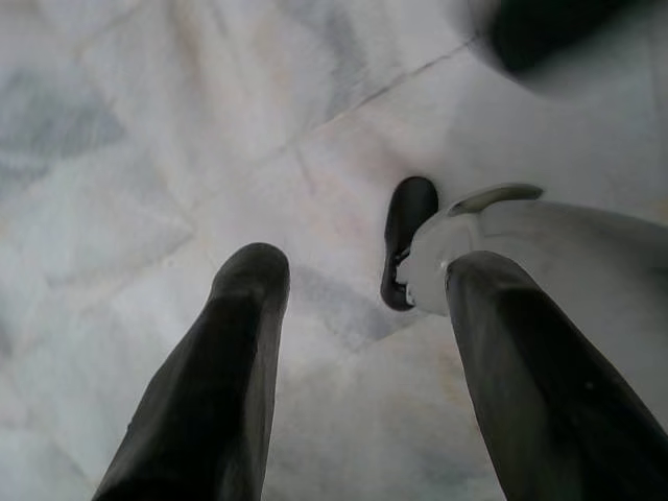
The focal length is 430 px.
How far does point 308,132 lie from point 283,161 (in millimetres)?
56

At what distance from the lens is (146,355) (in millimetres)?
688

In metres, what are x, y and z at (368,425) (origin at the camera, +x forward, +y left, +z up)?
(0.667, -0.050, -0.277)

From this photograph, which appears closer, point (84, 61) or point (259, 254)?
point (259, 254)

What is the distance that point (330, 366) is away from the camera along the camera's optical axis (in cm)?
66.5

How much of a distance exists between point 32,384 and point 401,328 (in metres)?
0.632

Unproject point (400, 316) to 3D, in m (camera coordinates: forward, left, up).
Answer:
(0.646, -0.096, -0.102)

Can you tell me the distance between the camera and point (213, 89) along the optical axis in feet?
2.011

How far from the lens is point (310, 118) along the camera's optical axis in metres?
0.609

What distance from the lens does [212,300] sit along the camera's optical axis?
7.6 centimetres

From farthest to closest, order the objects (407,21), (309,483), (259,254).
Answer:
(309,483) > (407,21) > (259,254)

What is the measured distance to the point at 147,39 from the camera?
612 millimetres

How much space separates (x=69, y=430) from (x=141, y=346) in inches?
8.13

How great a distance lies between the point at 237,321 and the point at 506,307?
0.153 feet

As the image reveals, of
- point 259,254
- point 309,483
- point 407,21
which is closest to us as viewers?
point 259,254

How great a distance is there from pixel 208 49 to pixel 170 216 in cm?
25.1

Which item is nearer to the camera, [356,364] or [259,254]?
[259,254]

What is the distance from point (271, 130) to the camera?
61.5cm

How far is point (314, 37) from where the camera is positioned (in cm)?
59.3

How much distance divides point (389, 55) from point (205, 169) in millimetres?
313

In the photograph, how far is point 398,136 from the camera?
60.2cm

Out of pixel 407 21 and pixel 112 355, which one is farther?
pixel 112 355

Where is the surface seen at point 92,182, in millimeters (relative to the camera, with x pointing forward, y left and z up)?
(647, 378, 105)
